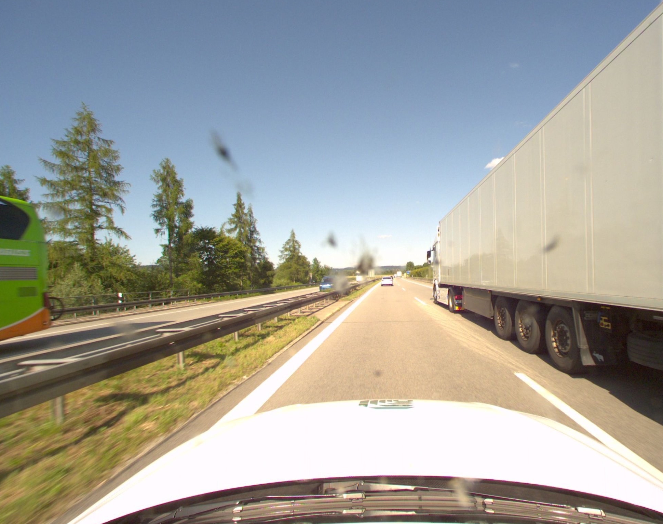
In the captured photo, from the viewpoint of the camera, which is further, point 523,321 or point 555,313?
point 523,321

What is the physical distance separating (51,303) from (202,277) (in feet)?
98.5

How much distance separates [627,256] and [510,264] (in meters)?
3.32

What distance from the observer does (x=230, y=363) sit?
19.3 ft

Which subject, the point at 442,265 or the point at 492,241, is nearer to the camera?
the point at 492,241

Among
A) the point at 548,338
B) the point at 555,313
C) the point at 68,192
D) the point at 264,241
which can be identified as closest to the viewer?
the point at 555,313

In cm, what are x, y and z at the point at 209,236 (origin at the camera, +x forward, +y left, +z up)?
(3755, 1241, 264)

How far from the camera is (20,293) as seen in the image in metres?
9.97

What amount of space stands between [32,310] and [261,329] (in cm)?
620

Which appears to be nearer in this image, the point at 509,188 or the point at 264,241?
the point at 509,188

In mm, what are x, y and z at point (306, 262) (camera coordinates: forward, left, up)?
(73547, 4788, -214)

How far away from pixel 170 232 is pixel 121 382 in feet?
103

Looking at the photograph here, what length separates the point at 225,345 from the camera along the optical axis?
7.34m

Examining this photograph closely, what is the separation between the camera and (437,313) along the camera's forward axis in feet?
40.3

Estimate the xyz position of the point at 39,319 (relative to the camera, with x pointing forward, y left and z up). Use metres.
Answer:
(10.34, 7.80, -1.57)

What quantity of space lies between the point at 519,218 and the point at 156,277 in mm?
31906

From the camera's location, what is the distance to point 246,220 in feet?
158

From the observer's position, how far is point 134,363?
4349mm

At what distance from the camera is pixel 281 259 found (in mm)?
72091

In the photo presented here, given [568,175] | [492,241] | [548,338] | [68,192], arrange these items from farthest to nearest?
[68,192] → [492,241] → [548,338] → [568,175]

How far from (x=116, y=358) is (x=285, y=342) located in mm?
3685

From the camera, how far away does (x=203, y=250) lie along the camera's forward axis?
3719cm

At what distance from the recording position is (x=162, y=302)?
25.2 meters
